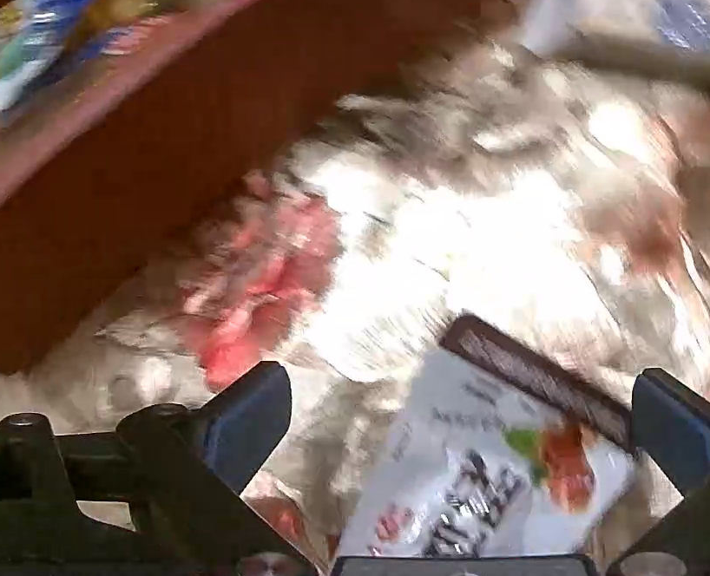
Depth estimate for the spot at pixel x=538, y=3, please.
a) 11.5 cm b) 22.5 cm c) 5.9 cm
b
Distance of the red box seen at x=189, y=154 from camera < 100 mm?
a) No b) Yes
a
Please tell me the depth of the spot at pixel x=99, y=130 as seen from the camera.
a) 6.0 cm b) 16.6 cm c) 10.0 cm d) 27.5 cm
b
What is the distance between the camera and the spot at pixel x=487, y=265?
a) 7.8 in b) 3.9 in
a
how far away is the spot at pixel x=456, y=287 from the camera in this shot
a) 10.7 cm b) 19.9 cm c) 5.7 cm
b
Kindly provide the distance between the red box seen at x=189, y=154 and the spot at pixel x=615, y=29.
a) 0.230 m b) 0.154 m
b
